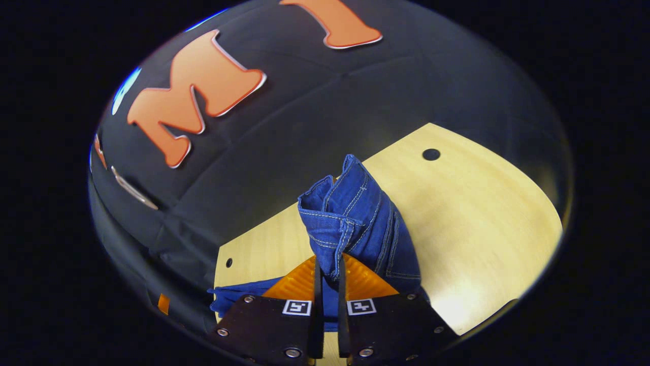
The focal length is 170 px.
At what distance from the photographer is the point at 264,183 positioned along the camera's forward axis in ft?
1.491

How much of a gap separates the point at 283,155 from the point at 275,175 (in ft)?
0.247

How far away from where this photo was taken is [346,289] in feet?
0.281

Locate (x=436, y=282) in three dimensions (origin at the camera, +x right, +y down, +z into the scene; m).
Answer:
(0.189, 0.185, 0.182)

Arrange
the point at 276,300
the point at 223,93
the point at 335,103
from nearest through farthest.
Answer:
the point at 276,300
the point at 223,93
the point at 335,103

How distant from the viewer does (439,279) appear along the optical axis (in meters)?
0.182

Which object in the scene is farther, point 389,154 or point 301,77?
point 389,154

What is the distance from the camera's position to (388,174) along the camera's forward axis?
0.435 meters

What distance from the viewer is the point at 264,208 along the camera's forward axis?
20.86 inches

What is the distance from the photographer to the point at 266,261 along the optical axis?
438 mm

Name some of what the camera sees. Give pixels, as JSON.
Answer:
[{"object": "pale wooden table", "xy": [472, 213]}]

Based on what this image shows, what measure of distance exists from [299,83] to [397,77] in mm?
266

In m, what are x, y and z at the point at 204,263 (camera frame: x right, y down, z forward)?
(-0.647, 0.456, 0.581)

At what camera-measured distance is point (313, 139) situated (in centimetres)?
39.7

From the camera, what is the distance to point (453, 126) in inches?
17.39

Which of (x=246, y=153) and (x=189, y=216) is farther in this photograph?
(x=189, y=216)

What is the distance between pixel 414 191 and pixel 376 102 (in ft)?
0.918

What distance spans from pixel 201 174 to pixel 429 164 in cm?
63.1
